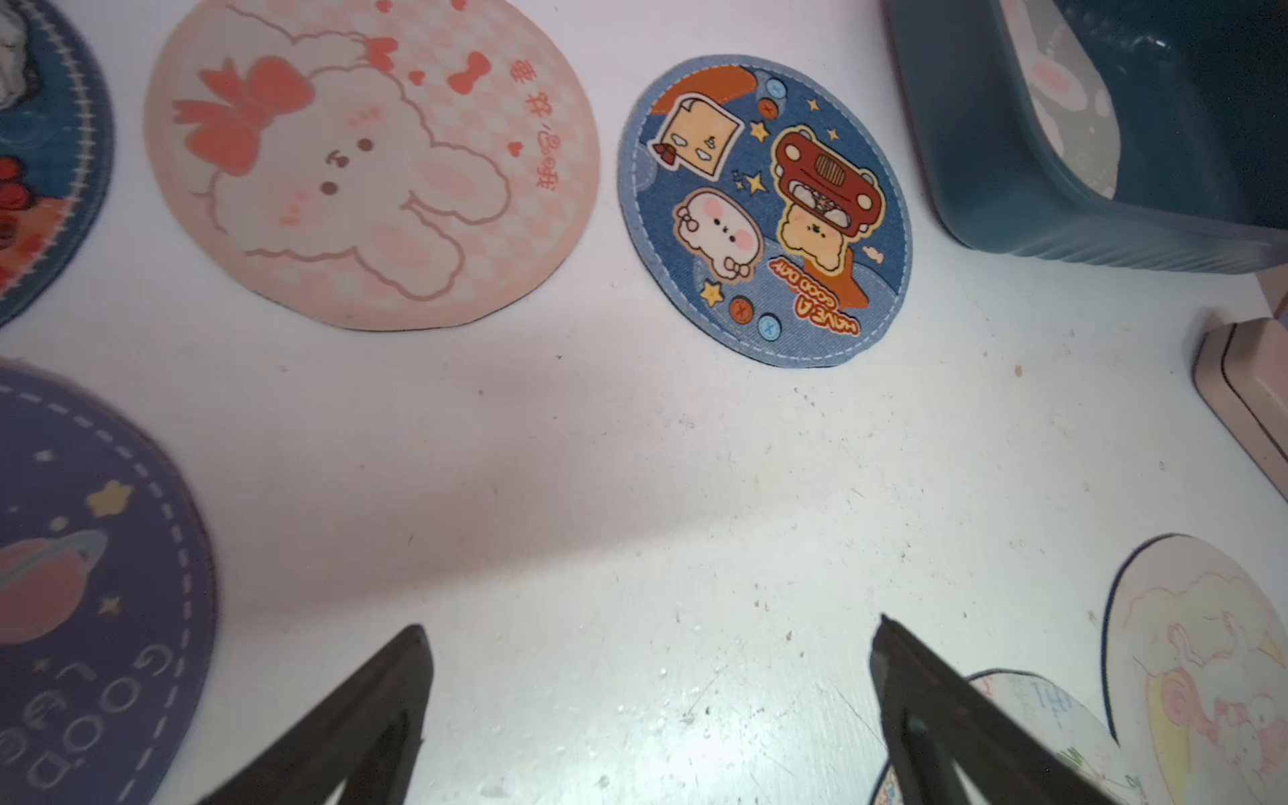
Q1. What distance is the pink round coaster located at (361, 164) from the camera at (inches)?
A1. 7.7 inches

